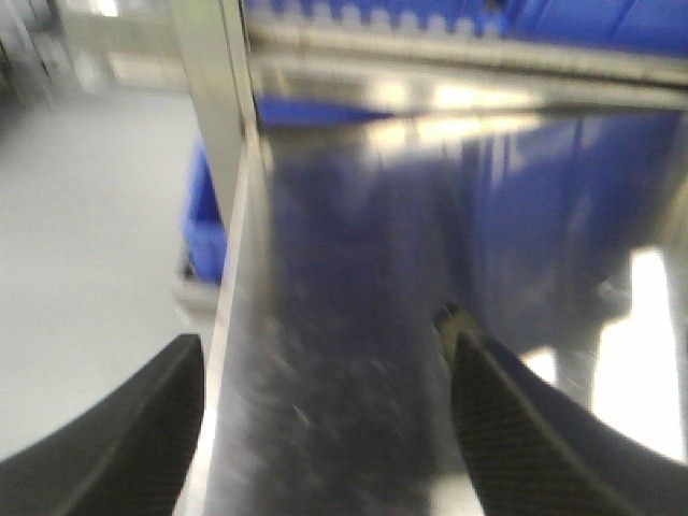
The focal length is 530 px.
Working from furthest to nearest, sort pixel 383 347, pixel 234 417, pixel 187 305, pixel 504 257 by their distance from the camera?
1. pixel 187 305
2. pixel 504 257
3. pixel 383 347
4. pixel 234 417

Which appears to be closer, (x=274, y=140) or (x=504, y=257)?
(x=504, y=257)

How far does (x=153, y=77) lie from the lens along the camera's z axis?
0.61 meters

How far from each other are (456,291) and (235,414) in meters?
0.20

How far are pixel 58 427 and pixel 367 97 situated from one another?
102.1 cm

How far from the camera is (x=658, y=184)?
21.07 inches

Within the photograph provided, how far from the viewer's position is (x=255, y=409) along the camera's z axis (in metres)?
0.37

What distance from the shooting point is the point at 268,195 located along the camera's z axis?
1.701 feet

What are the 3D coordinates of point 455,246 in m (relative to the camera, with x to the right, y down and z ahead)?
(0.111, 0.012, 0.476)

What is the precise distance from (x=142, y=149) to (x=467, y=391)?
179.8 cm

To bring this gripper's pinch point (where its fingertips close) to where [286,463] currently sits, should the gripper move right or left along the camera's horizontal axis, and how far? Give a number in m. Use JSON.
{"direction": "left", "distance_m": 0.029}

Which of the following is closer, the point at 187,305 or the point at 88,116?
the point at 187,305

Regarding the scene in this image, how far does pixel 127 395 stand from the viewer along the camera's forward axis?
90 mm

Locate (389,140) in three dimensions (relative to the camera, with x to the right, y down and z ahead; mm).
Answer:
(63, -101, 574)

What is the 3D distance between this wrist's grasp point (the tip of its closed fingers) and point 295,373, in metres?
0.28

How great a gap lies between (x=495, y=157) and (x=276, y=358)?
1.040 feet

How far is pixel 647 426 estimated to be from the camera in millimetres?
372

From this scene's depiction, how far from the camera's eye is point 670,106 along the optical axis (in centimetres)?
63.3

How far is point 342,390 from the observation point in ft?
1.25

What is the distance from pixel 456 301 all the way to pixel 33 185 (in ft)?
5.25

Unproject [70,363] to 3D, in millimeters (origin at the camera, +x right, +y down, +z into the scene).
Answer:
(-609, 304, 1251)

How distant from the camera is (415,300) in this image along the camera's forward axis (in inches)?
17.20

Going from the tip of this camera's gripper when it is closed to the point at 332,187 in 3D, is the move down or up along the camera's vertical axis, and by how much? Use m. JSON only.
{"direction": "up", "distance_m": 0.076}

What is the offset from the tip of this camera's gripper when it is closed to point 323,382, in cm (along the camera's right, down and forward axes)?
(-0.6, 7.8, 26.5)

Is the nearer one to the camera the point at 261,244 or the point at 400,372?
the point at 400,372

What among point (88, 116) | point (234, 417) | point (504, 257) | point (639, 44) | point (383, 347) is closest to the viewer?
point (234, 417)

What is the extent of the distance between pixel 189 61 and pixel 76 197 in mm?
1248
